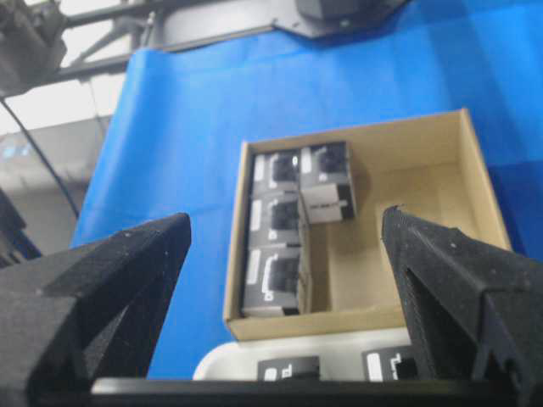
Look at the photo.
From where the picture was taken, pixel (389, 89) is about 65.5 centimeters away.
The distance of pixel (517, 119) from pixel (389, 89) is about 14.9 centimeters.
From where the picture was taken, pixel (297, 315) is about 44.3 centimeters away.
Checking pixel (49, 135) against pixel (57, 68), the one with less depth is pixel (57, 68).
The Euclidean distance from pixel (57, 68) to pixel (49, 135) measures 24.2 centimeters.
Pixel (325, 225) is at a depth of 54.2 centimeters.
The estimated depth of pixel (517, 119) from the camera is 57.7 centimeters.
